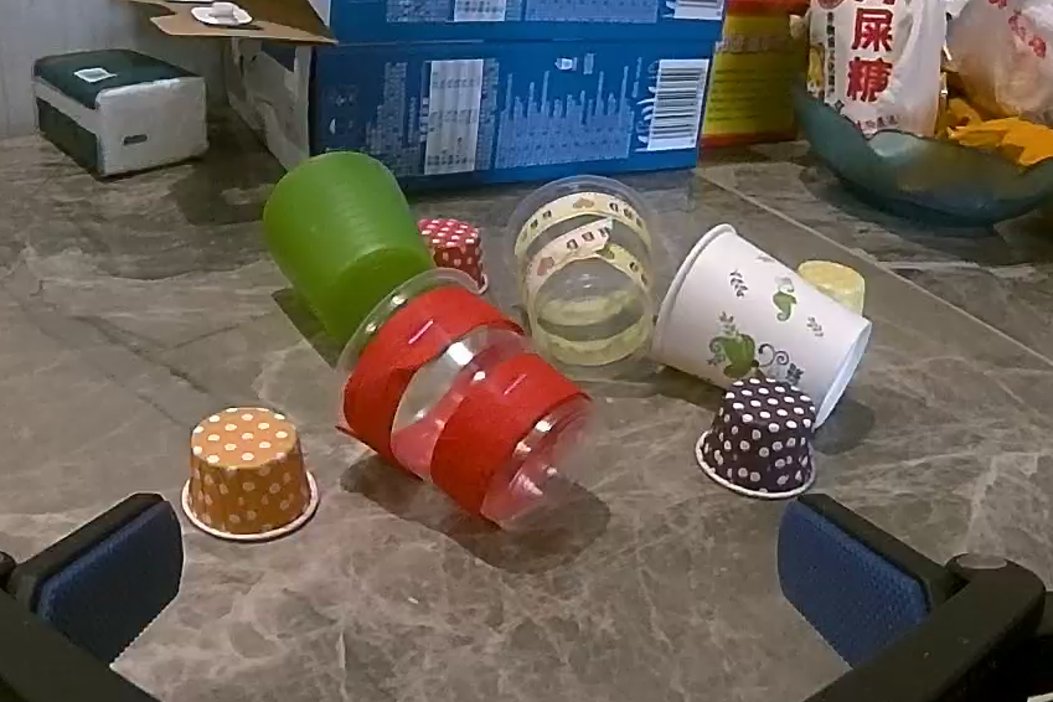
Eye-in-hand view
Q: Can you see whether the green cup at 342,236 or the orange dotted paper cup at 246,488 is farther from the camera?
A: green cup
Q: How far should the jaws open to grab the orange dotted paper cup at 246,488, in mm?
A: 41
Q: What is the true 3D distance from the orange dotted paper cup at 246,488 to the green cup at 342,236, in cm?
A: 14.2
